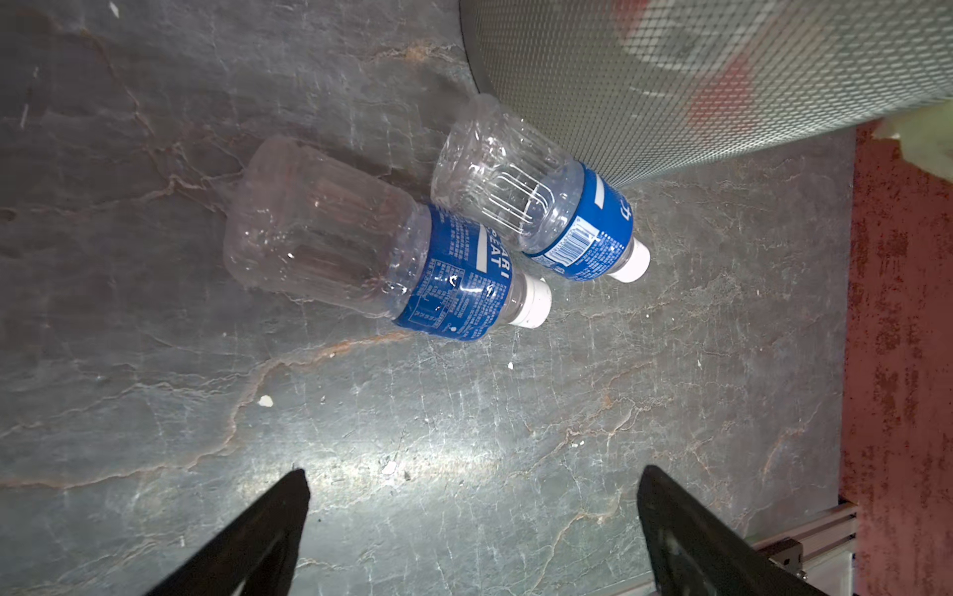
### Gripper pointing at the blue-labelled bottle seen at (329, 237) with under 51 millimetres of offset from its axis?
No.

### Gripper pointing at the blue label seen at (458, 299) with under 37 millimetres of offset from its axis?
Yes.

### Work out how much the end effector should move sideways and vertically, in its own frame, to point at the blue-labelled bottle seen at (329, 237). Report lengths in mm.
left by 57, up by 46

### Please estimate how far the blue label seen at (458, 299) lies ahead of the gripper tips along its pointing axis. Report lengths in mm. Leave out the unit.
82

